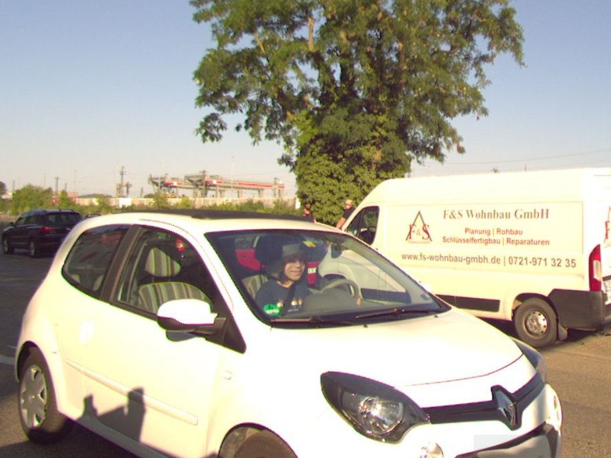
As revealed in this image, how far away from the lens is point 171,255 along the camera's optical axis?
4316 millimetres

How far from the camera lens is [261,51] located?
23.2 metres

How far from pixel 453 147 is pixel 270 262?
18217 mm

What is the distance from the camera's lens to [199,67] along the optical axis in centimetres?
1973

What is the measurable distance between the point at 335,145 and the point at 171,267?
58.9 ft

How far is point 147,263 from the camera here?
13.7ft

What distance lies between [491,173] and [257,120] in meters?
14.4

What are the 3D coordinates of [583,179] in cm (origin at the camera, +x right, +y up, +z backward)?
(366, 63, -836)

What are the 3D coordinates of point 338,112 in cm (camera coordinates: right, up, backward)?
(103, 353, -2054)

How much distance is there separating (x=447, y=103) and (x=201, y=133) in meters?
8.10

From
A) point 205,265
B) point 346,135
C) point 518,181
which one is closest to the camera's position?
point 205,265

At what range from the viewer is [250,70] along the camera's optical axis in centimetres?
2412

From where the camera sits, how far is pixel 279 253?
14.0 feet

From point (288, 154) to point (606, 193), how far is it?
16503mm

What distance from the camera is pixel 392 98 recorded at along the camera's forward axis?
21623mm

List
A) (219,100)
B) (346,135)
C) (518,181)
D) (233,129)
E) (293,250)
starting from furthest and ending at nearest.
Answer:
(233,129) → (219,100) → (346,135) → (518,181) → (293,250)

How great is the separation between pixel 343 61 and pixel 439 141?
4.14 metres

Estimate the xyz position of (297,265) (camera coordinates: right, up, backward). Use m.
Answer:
(-0.04, -0.22, -4.30)

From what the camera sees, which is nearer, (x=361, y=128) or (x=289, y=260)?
(x=289, y=260)

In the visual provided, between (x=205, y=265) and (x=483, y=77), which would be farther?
(x=483, y=77)

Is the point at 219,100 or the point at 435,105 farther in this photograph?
the point at 219,100

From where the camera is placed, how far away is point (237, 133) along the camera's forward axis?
24939 mm

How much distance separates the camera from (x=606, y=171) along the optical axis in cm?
851
